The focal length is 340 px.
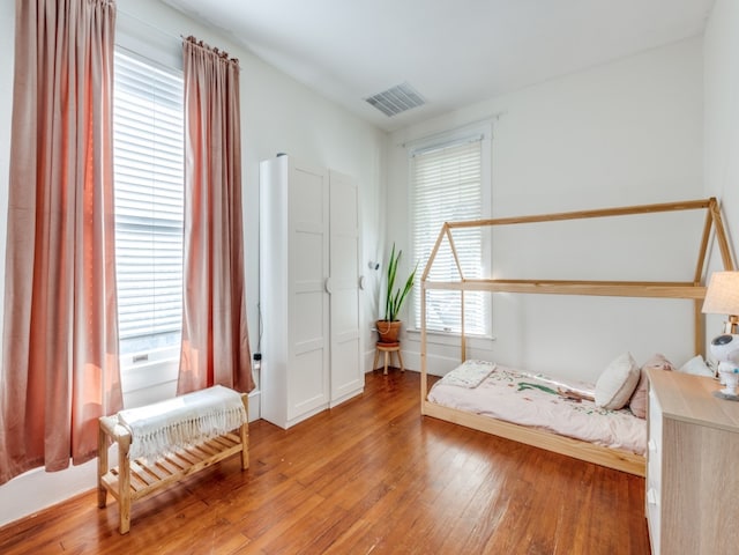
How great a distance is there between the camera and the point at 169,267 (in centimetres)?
234

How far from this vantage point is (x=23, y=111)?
1653 mm

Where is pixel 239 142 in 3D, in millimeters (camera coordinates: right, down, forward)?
(-999, -1035, 2602)

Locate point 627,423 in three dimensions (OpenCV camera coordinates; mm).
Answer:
(1705, 965, 2234)

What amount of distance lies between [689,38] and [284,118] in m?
3.38

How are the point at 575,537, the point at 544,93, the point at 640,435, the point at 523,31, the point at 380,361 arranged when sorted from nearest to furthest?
the point at 575,537
the point at 640,435
the point at 523,31
the point at 544,93
the point at 380,361

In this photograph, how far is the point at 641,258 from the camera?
2.88m

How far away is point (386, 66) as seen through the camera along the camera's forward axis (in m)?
3.02

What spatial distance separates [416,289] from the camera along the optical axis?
13.8ft

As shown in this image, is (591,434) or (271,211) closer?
(591,434)

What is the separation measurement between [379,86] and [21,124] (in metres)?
2.71

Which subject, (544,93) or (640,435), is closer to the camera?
(640,435)

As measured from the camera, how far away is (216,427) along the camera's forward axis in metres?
1.98

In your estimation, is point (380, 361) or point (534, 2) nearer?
point (534, 2)

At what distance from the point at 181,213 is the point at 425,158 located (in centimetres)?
279

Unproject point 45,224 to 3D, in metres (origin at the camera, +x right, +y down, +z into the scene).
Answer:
(-1.64, -0.27, 1.71)

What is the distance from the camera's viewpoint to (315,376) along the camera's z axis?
2953 millimetres

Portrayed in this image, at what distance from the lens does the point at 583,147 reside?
3.12 meters

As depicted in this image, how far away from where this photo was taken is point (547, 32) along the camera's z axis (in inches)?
102

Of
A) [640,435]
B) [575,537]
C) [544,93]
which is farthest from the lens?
[544,93]

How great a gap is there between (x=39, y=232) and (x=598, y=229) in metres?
3.97

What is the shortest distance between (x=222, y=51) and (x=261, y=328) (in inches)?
86.7

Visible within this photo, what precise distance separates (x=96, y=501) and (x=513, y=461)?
247cm
